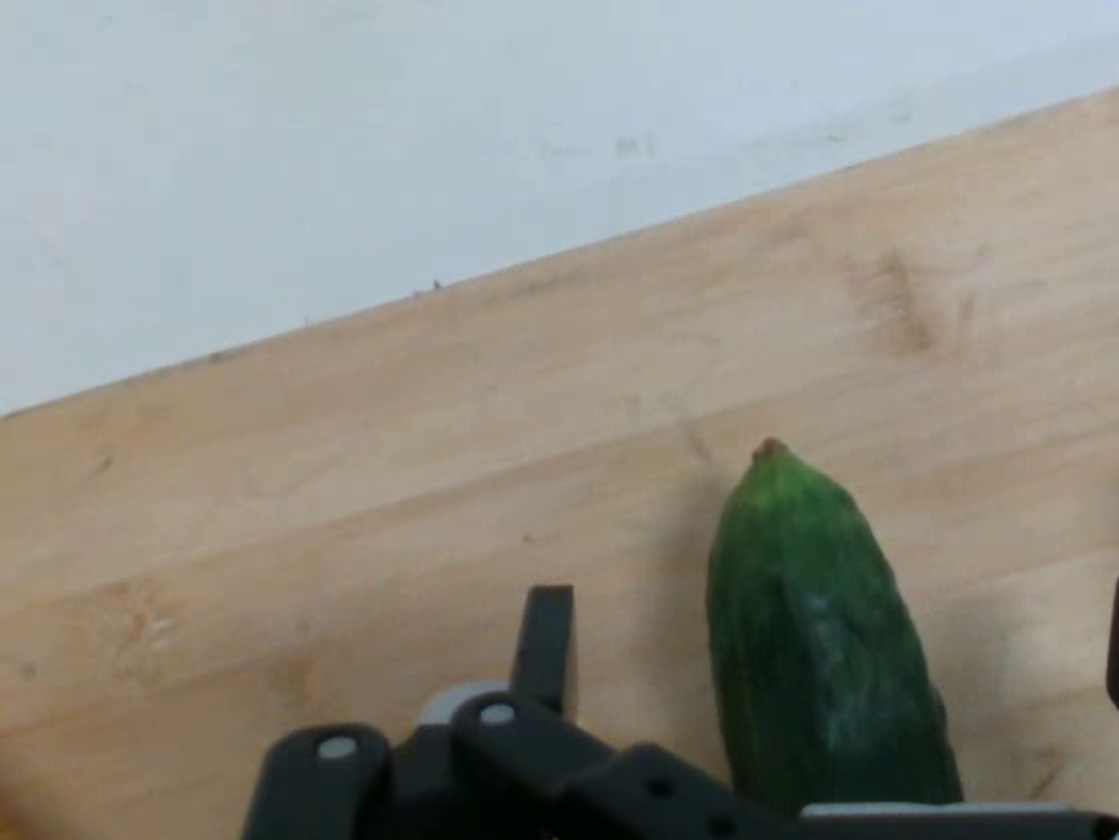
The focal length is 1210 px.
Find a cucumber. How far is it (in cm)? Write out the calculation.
Location: (823, 642)
Edge pixels: (710, 654), (907, 610)
Size in the image = √((907 − 710)² + (654 − 610)²) = 202 px
Actual size ≈ 3.5 cm
Distance from the camera = focal length × actual size / size in the image = 1210 × 3.5 / 202 = 21.0 cm
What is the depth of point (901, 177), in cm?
26.0
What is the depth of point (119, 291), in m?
0.293
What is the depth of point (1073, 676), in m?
0.232
